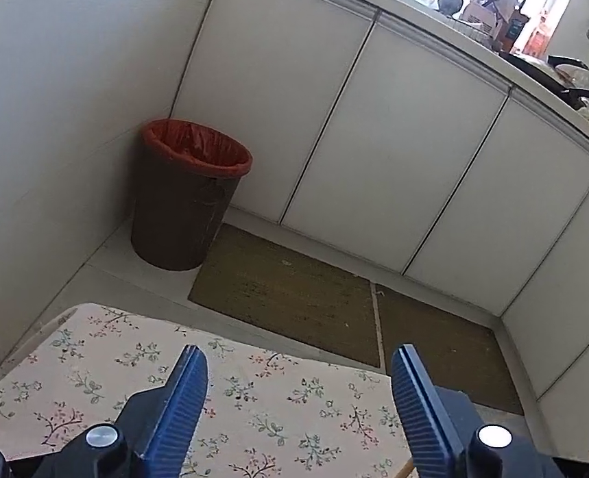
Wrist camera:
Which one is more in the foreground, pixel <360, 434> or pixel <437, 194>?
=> pixel <360, 434>
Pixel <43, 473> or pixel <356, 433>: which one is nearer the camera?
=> pixel <43, 473>
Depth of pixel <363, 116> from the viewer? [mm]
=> 1052
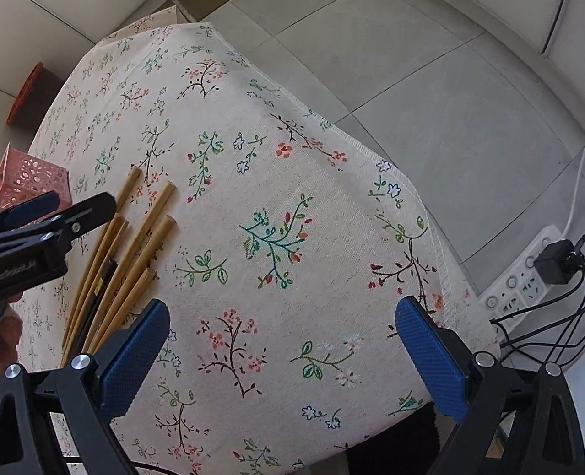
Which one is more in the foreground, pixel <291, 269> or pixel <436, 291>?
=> pixel <436, 291>
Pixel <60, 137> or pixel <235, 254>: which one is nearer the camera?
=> pixel <235, 254>
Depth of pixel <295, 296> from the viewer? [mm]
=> 153
